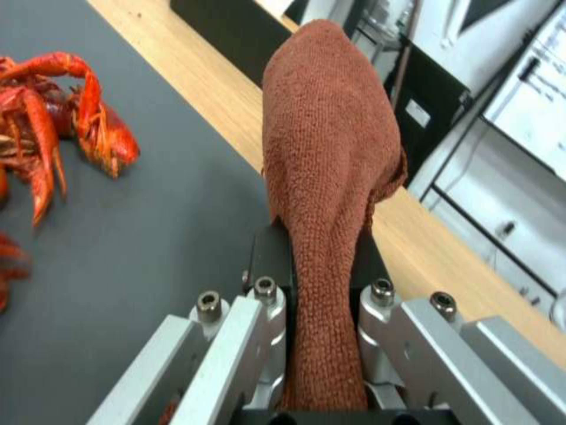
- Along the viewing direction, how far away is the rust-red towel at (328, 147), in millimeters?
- about 116 mm
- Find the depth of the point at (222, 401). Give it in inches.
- about 2.2 in
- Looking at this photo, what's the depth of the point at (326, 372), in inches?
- about 3.4 in
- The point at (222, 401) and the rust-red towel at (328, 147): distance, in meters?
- about 0.082 m
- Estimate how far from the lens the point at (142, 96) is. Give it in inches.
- about 12.0 in
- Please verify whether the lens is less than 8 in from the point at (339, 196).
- yep
